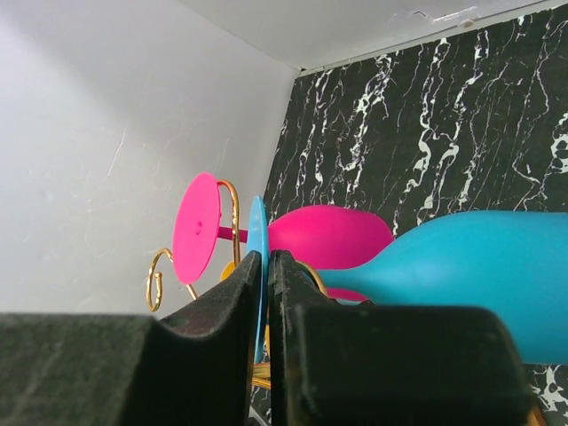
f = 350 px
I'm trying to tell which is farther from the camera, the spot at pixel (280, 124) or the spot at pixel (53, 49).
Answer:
My answer is the spot at pixel (280, 124).
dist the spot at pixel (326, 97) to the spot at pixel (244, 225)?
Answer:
I get 13.7 in.
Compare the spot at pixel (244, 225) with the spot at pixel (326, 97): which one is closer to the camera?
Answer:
The spot at pixel (326, 97) is nearer the lens.
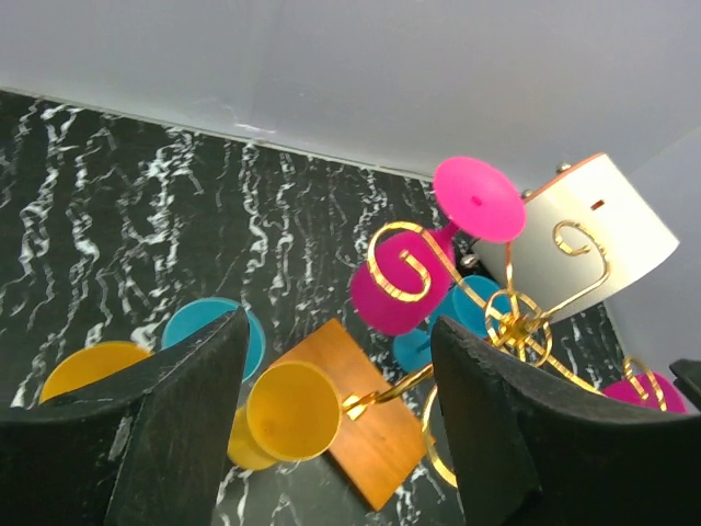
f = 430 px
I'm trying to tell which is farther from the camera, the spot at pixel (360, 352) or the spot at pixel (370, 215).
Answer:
My answer is the spot at pixel (370, 215).
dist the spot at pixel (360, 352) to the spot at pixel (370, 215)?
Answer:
I get 10.1 in.
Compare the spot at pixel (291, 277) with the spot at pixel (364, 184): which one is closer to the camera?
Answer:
The spot at pixel (291, 277) is nearer the lens.
